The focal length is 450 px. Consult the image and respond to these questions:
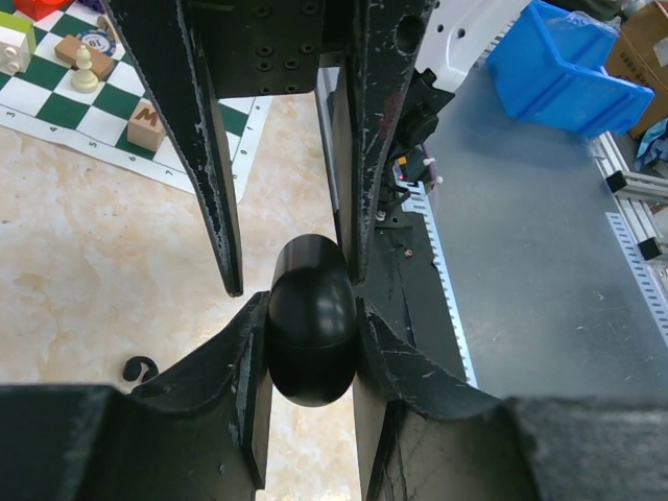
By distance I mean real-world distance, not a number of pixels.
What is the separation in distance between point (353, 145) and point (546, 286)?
20.75 inches

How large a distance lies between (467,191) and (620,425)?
0.602 meters

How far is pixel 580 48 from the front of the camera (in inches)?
30.88

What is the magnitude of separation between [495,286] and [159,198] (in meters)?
0.390

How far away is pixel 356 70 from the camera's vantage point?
0.126m

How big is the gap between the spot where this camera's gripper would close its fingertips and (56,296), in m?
0.289

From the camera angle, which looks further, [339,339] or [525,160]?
[525,160]

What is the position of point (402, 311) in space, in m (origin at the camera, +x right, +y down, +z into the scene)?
(0.070, 0.064, 0.474)

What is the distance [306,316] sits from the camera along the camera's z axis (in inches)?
4.35

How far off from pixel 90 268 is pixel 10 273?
0.186ft

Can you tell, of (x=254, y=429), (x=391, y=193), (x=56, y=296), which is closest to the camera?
(x=254, y=429)

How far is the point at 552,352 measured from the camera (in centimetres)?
53.3

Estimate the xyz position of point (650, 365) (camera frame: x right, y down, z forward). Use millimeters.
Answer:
(405, 148, 594)

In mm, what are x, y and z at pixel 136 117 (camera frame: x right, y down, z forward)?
(-187, -125, 415)

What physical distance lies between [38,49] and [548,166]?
697 millimetres

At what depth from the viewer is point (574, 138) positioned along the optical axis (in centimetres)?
79.1

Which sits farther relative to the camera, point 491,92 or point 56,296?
point 491,92

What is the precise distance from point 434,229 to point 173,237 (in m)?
0.304

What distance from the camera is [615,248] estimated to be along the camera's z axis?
68.5 centimetres

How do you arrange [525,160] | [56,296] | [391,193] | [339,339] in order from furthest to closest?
[525,160] > [391,193] > [56,296] > [339,339]

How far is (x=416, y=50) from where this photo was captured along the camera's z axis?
0.120 m

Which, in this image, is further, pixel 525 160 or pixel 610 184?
pixel 610 184

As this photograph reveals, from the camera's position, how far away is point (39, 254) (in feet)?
1.157

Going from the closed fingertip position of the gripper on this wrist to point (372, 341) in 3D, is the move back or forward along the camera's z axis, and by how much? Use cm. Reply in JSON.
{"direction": "back", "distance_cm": 4.7}

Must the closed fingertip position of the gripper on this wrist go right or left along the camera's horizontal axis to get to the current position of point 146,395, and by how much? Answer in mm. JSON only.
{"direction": "left", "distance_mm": 22}

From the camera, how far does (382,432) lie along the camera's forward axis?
7.3 centimetres

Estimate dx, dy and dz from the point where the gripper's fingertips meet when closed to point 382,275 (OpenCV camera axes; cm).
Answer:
(5.8, 0.7, 33.5)
